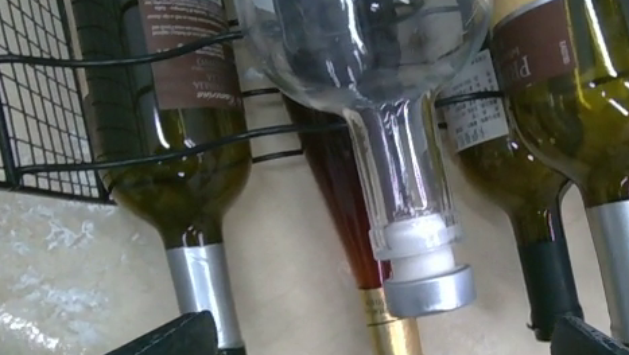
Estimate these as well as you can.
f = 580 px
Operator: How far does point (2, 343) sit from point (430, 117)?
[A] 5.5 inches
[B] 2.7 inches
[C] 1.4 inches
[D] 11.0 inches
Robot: [D]
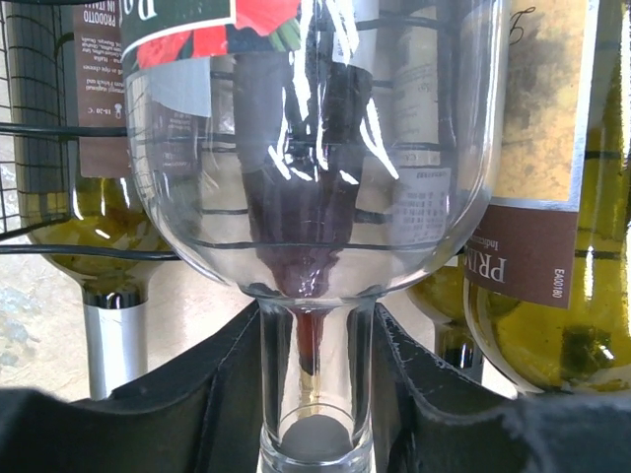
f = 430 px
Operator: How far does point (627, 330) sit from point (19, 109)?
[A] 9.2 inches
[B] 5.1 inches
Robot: [A]
